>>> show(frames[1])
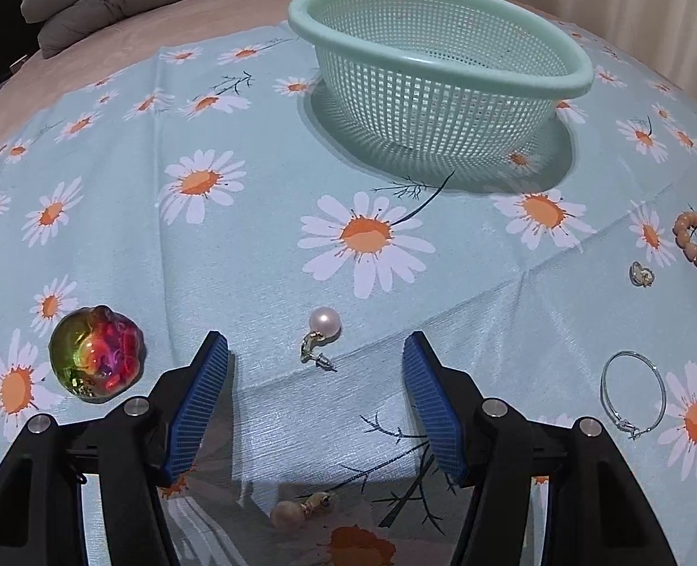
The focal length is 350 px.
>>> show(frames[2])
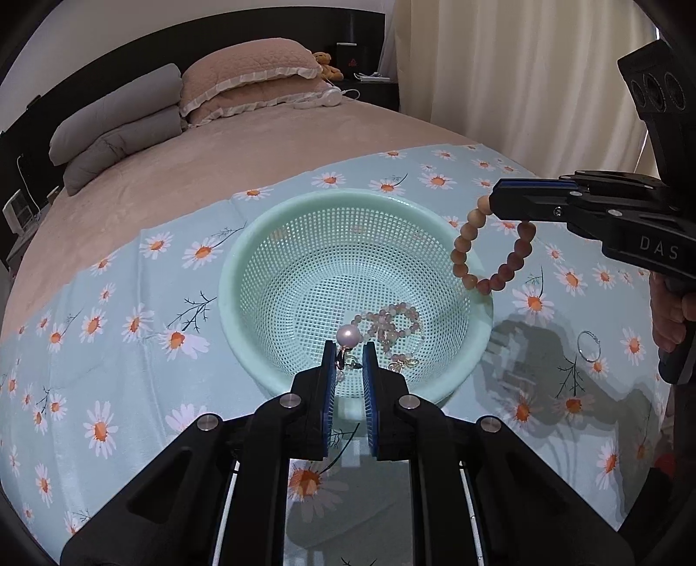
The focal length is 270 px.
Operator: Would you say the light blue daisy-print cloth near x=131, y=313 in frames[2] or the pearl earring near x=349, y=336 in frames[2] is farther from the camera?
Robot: the light blue daisy-print cloth
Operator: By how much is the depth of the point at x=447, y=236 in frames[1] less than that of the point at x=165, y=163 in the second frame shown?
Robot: 0.419 m
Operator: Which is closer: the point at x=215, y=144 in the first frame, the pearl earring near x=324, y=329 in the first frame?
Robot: the pearl earring near x=324, y=329 in the first frame
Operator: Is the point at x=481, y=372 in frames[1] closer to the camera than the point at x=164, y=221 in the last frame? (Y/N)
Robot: Y
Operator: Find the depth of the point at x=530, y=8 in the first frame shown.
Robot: 0.589 m
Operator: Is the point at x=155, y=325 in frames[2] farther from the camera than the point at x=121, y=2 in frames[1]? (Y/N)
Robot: N
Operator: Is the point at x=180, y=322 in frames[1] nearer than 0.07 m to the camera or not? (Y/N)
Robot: N
